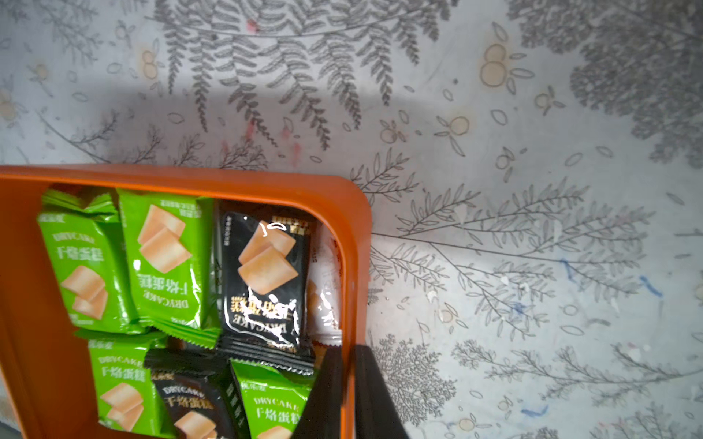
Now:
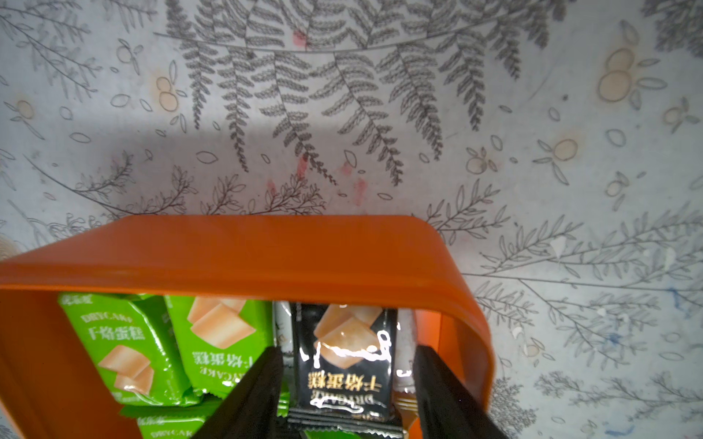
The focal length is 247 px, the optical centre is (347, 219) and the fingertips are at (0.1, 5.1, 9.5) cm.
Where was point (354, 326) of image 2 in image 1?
[272, 255]
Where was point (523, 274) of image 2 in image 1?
[433, 238]
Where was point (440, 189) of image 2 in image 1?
[360, 155]
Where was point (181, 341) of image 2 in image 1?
[131, 264]
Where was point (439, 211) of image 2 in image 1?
[360, 175]
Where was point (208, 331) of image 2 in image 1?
[154, 254]
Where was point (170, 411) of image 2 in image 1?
[118, 336]
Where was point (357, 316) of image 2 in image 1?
[275, 246]
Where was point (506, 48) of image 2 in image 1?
[406, 39]
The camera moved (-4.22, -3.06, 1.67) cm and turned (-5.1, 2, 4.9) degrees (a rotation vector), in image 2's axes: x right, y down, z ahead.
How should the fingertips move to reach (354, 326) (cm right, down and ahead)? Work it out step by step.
In image 1: (272, 255)
Lens distortion: small
With the camera's turn undone = (272, 255) rotated by (5.1, -2, -4.9) degrees = (266, 240)
Disparity in x = 266 - 354 = -88 px
Pixels from centre = 266 - 347 = -81 px
Depth = (focal length * move right - pixels from centre * move ahead) / disparity = (247 * (-4.22) - (-81) * 1.67) / (-88) = (-1042.34 - (-135.27)) / (-88) = -907.07 / (-88) = 10.3 cm
Right of the camera: about 0.3 cm
Down from the camera: about 4.2 cm
From the fingertips = (right, down, depth) - fingertips = (0.3, 4.2, 10.3) - (0.1, 5.1, 9.5) = (0.2, -0.9, 0.8) cm
Would the fingertips close on that exact spot? maybe
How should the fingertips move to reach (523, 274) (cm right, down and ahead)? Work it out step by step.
In image 1: (433, 238)
Lens distortion: small
With the camera's turn undone = (433, 238) rotated by (5.1, -2, -4.9) degrees = (424, 209)
Disparity in x = 424 - 523 = -99 px
Pixels from centre = 424 - 347 = 77 px
Depth = (focal length * move right - pixels from centre * move ahead) / disparity = (247 * (-4.22) - 77 * 1.67) / (-99) = (-1042.34 - 128.59) / (-99) = -1170.93 / (-99) = 11.8 cm
Right of the camera = (x - centre x) * depth / focal length = (523 - 347) * 11.8 / 247 = 8.4 cm
Down from the camera = (y - centre y) * depth / focal length = (274 - 219) * 11.8 / 247 = 2.6 cm
From the fingertips = (right, down, depth) - fingertips = (8.4, 2.6, 11.8) - (0.1, 5.1, 9.5) = (8.3, -2.5, 2.3) cm
Would the fingertips close on that exact spot? no
